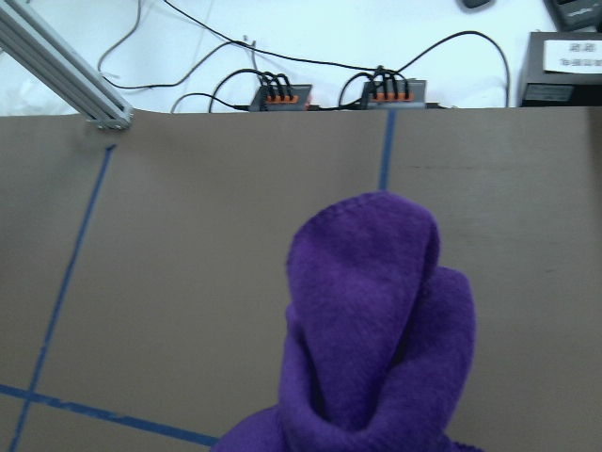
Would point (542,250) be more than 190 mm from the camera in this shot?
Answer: Yes
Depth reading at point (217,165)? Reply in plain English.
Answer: Its depth is about 569 mm.
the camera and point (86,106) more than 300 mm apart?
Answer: Yes
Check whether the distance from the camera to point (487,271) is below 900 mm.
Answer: Yes
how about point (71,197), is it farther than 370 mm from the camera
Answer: Yes
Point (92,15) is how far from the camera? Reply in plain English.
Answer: I'd estimate 935 mm.
